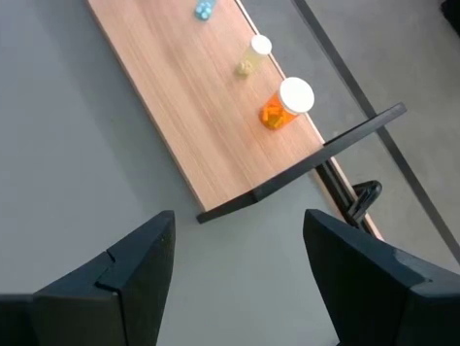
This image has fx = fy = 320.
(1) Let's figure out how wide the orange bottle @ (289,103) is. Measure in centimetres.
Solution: Just about 3.7 centimetres.
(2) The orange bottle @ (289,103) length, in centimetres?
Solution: Approximately 7.2 centimetres.
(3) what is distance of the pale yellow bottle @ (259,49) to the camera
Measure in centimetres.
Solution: Estimated at 37.4 centimetres.
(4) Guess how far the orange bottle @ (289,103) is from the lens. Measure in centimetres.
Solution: Estimated at 36.1 centimetres.
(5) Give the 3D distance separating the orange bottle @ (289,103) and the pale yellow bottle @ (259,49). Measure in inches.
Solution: About 3.0 inches.
